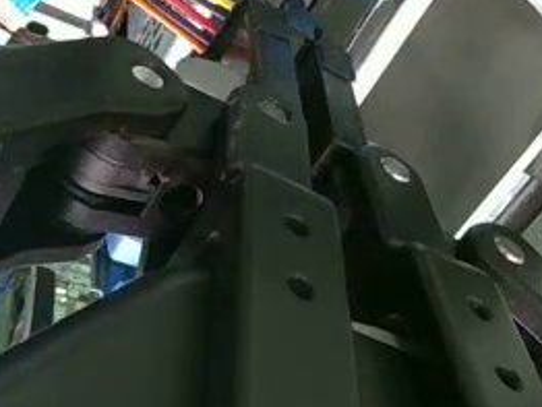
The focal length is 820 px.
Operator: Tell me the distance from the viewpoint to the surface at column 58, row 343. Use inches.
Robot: Around 2.9 inches.
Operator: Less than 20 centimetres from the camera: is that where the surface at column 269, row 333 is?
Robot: yes
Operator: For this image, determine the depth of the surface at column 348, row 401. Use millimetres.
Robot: 74 millimetres, roughly.
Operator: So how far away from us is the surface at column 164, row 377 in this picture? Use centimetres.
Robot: Its depth is about 7.6 centimetres.
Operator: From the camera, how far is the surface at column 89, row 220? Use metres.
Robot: Roughly 0.112 metres.
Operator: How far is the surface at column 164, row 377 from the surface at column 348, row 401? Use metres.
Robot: That's roughly 0.016 metres.
